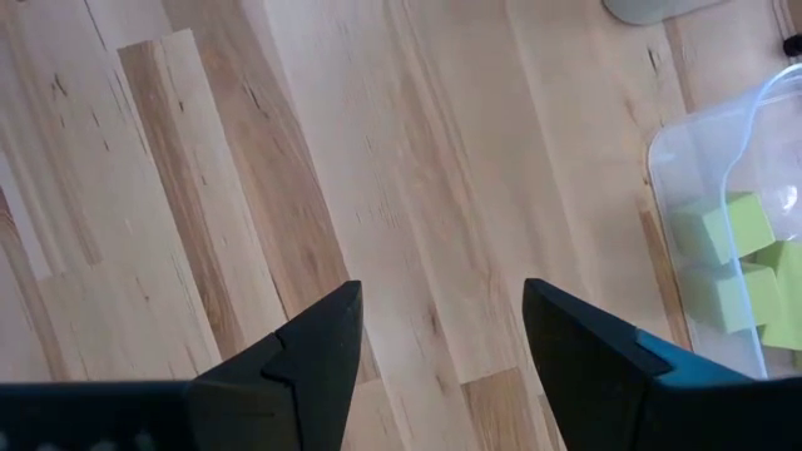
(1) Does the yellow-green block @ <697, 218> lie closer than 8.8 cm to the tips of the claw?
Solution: no
